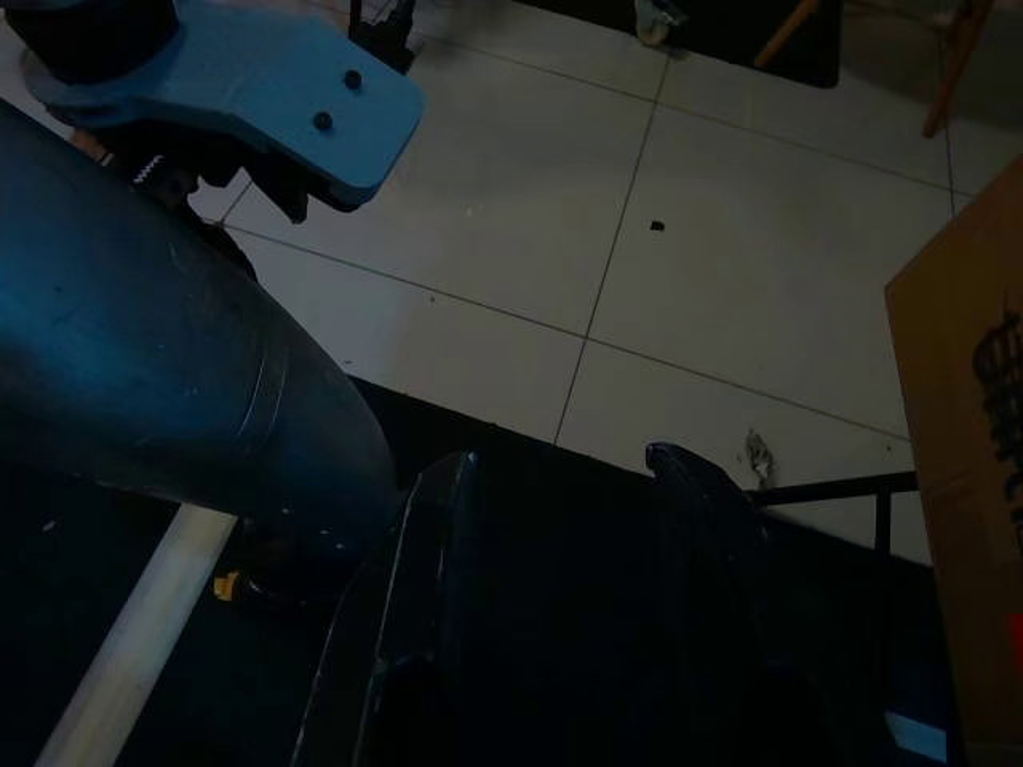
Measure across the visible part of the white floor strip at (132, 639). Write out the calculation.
Physical size: about 7.0 cm
Endpoints: (112, 628), (166, 659)
Size in pixels = sqrt((166 - 112)^2 + (659 - 628)^2) = 62 px
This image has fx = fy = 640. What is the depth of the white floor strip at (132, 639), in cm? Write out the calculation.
Distance = focal length * physical size / size in pixels = 640 * 7.0 / 62 = 72.3 cm
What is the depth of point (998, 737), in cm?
32.4
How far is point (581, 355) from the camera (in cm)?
94.9
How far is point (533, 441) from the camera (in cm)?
86.8
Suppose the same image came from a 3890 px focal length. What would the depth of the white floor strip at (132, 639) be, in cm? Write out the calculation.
Distance = focal length * physical size / size in pixels = 3890 * 7.0 / 62 = 439.2 cm
